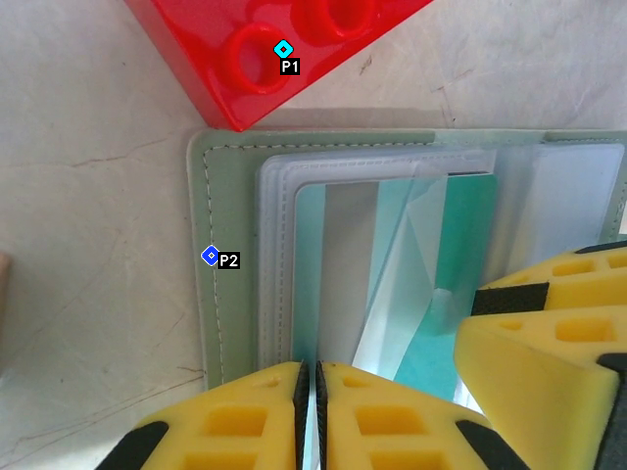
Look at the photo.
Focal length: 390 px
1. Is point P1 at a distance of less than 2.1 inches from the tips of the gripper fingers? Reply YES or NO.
NO
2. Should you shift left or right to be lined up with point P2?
Left
